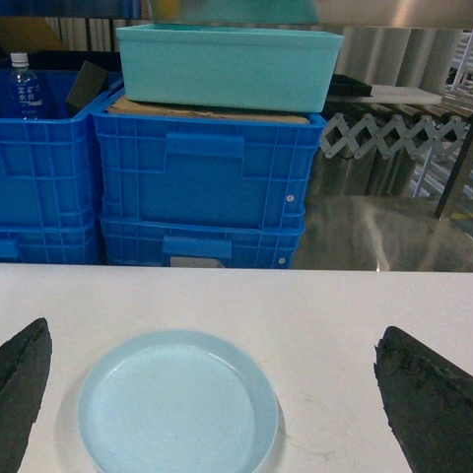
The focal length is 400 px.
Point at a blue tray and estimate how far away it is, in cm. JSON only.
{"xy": [176, 404], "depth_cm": 38.3}
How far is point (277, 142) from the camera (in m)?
0.53
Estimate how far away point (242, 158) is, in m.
0.54
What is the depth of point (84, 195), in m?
0.57
